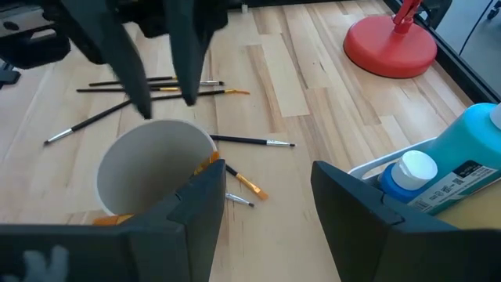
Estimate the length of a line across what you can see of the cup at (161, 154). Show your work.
True size ≈ 8.4 cm
Edge pixels: (97, 197), (200, 129)
Apparent size = sqrt((200 - 97)^2 + (197 - 129)^2) = 123 px
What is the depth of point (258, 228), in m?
0.273
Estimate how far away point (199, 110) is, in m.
0.369
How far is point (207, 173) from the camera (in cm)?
9.0
